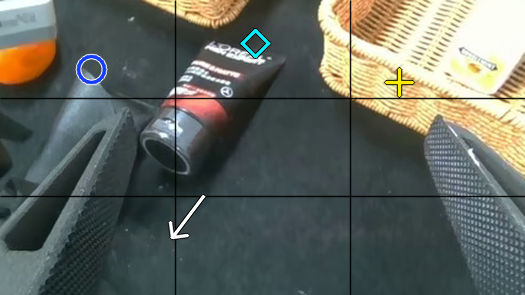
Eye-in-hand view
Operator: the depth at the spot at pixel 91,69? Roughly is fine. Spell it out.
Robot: Thirty-seven centimetres
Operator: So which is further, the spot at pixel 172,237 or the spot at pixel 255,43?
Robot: The spot at pixel 255,43
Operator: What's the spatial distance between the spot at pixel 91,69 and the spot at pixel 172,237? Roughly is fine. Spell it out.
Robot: Nineteen centimetres
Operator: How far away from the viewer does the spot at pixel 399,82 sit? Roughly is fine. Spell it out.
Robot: Twenty-six centimetres
